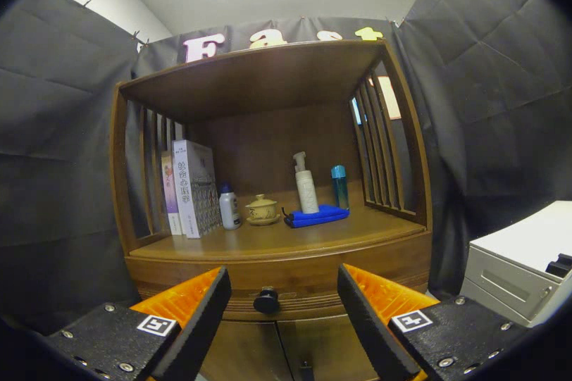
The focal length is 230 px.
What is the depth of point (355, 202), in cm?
66.4
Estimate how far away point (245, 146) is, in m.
0.693
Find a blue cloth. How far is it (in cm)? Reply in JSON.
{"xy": [315, 216], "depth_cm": 50.0}
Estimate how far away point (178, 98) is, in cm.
49.2
